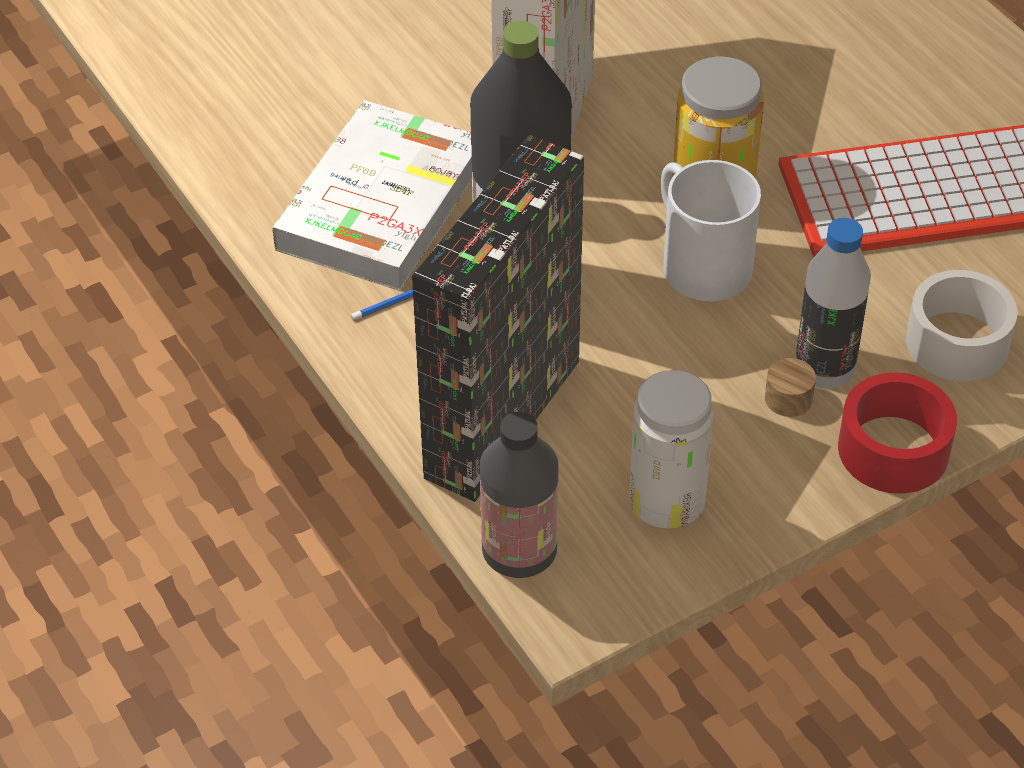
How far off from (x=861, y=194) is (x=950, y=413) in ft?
1.01

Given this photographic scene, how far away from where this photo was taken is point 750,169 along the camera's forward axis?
2.15m

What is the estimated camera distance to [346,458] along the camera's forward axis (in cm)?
289.9

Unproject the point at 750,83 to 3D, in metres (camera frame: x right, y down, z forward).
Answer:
(0.221, -0.279, 2.096)

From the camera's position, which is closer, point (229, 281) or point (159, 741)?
point (159, 741)

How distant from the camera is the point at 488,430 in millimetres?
1922

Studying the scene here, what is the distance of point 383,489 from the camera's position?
2.87 m

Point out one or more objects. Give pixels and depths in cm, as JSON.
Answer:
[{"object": "jar", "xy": [719, 113], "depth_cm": 207.9}]

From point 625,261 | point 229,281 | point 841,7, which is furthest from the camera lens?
point 229,281

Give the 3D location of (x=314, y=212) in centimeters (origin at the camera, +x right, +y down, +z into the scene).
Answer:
(-18.8, -16.3, 215.0)

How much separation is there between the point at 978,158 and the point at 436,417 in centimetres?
65.6

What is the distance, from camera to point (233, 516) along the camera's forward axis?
2.84 metres

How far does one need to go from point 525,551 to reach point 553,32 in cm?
49.1

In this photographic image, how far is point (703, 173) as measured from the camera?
2103 mm

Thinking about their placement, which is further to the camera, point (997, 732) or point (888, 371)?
point (997, 732)

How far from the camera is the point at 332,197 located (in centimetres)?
216.3

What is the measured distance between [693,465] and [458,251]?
0.27 meters

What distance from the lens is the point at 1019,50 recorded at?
2.35 metres
